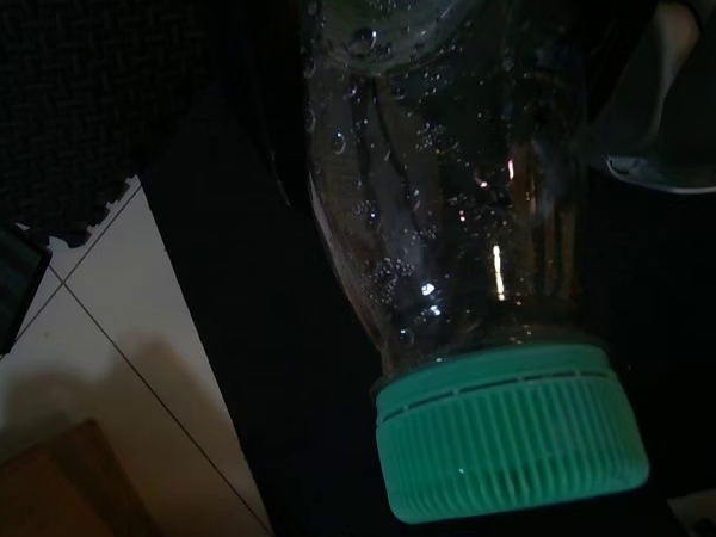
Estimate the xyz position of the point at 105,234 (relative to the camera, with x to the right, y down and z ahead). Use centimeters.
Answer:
(-42.2, -5.7, 79.3)

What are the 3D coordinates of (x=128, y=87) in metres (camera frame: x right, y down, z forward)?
(-0.323, -0.255, 0.669)

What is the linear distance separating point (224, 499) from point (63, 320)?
419 millimetres

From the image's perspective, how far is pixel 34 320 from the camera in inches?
33.20

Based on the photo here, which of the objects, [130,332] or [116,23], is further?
[130,332]

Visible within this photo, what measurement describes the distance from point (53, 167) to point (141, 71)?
19.8 centimetres

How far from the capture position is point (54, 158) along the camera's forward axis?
69.1cm

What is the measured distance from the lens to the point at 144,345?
2.597ft

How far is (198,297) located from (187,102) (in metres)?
0.301

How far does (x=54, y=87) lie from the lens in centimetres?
63.4

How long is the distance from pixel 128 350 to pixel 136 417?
0.117m

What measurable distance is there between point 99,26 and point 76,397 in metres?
0.607

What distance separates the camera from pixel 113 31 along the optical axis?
0.621 m

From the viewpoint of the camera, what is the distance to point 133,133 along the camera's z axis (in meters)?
0.712

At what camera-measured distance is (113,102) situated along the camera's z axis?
2.208ft

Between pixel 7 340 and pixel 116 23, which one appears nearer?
pixel 116 23

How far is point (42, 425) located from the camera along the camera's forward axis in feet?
2.800

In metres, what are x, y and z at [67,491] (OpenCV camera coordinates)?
(-0.397, 0.304, 0.640)

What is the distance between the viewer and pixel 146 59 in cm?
65.6

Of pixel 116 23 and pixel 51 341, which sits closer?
pixel 116 23

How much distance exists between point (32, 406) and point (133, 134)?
538 mm
